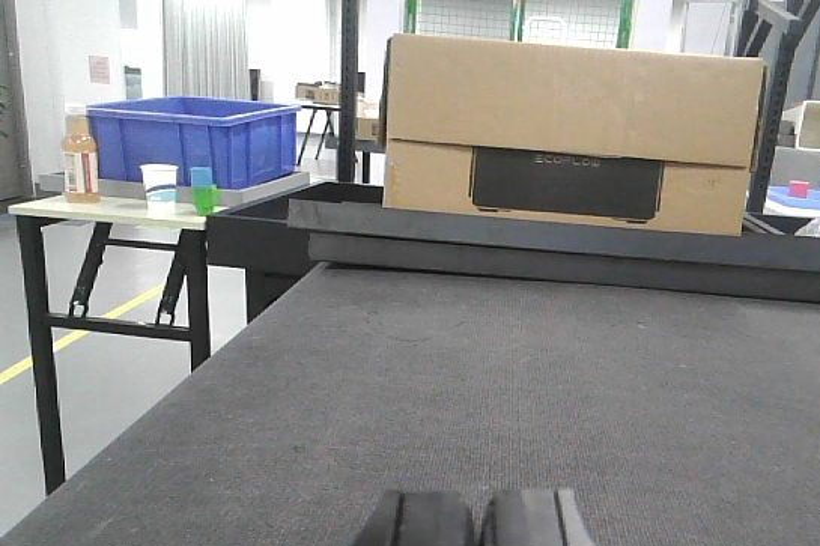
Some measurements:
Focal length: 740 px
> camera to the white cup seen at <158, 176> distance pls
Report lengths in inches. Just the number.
58.6
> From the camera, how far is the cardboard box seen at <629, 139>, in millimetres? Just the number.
940
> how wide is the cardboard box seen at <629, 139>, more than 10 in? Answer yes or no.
no
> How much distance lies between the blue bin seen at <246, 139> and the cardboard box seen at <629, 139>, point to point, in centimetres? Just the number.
95.5
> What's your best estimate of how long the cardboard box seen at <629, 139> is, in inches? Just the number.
18.4
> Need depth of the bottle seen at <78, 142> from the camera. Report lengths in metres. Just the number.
1.549
